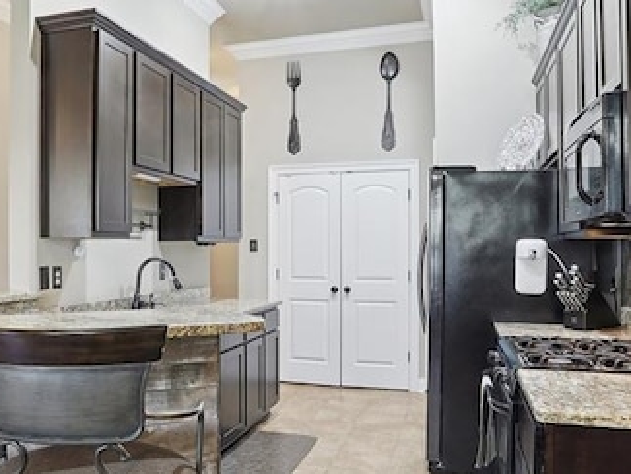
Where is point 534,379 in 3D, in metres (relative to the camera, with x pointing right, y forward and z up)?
(0.62, 1.97, -0.41)

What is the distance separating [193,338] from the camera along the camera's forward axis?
1.94m

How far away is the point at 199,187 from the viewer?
429 centimetres

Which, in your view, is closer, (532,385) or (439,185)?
(532,385)

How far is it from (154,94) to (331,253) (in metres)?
2.85

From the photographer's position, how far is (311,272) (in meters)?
6.15

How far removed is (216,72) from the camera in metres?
7.47

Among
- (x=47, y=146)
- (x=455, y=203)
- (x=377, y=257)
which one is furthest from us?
(x=377, y=257)

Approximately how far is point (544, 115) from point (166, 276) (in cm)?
247

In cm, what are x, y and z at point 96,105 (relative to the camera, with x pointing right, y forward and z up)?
(-105, 309, 62)

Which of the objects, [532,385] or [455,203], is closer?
[532,385]

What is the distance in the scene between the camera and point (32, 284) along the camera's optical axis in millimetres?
3038

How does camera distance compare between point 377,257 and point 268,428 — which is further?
point 377,257

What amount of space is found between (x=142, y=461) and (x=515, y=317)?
2.52 meters

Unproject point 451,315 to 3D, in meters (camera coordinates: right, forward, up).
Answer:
(0.71, 3.65, -0.43)

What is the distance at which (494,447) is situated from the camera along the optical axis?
2698 millimetres

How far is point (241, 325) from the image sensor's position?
1.85 m

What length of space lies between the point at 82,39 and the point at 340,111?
3427 millimetres

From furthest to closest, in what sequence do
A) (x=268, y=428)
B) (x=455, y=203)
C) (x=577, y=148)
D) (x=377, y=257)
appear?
(x=377, y=257) → (x=268, y=428) → (x=455, y=203) → (x=577, y=148)

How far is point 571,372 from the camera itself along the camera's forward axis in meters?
2.14

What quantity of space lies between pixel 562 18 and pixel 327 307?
11.5ft

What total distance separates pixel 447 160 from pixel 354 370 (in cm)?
224

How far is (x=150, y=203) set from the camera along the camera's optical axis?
4.27 meters
